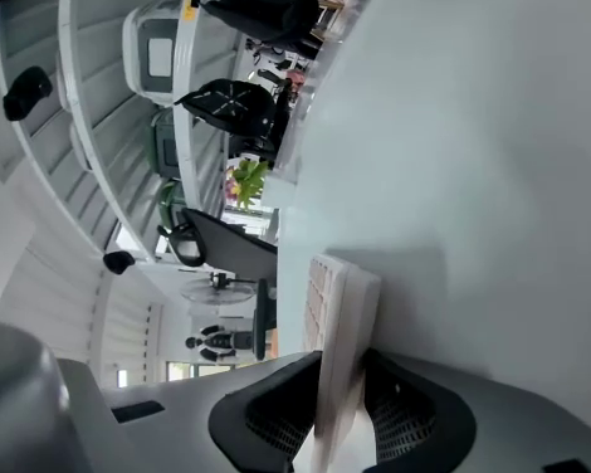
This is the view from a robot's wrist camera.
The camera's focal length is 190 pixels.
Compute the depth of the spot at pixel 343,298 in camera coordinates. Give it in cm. ~8.6 centimeters.
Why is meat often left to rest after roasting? Resting helps the meat keep its juices when it is cut.
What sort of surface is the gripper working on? A plain, pale tabletop
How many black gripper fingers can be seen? There are two black gripper fingers.
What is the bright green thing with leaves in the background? A plant
